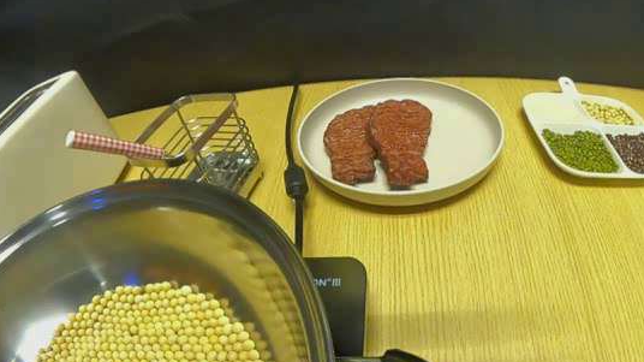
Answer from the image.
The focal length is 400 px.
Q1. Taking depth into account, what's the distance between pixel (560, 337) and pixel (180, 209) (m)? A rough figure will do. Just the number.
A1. 0.27

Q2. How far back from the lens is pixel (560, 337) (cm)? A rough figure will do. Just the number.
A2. 22

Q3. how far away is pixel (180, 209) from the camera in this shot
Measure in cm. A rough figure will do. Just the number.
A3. 19

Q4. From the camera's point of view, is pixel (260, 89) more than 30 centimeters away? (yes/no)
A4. Yes

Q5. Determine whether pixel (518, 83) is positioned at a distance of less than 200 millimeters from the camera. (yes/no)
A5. No

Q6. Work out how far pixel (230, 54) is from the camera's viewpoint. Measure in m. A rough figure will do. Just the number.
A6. 0.53

